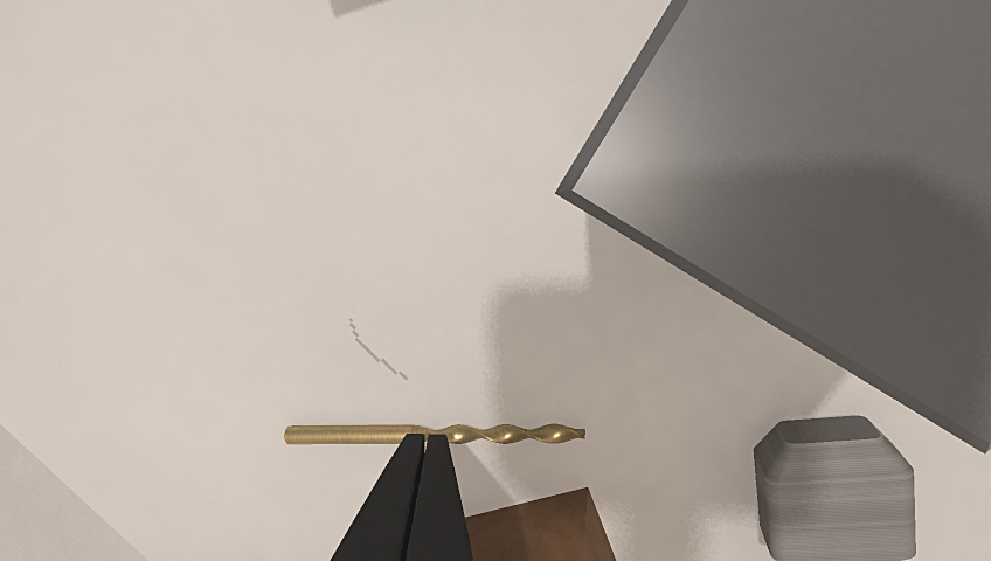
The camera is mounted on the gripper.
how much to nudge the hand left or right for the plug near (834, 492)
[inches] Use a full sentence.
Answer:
The left-right offset of the plug near (834, 492) with respect to the end effector is 2.9 inches to the right.
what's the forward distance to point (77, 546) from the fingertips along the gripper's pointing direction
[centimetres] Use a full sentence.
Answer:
Counting only the direction the gripper points, point (77, 546) is ahead of the jaw tips by 2.3 centimetres.
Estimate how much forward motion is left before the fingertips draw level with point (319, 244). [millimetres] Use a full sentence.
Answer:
To be level with point (319, 244), the gripper must still advance 12 millimetres.
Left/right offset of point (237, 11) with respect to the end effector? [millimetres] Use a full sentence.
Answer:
For the fingers to line up with point (237, 11), the hand should shift 35 millimetres to the left.
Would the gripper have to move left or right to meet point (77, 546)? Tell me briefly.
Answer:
Point (77, 546) lies to the gripper's left.
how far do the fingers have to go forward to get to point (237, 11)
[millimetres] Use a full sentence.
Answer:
The axial distance from the jaws to point (237, 11) is 15 millimetres.
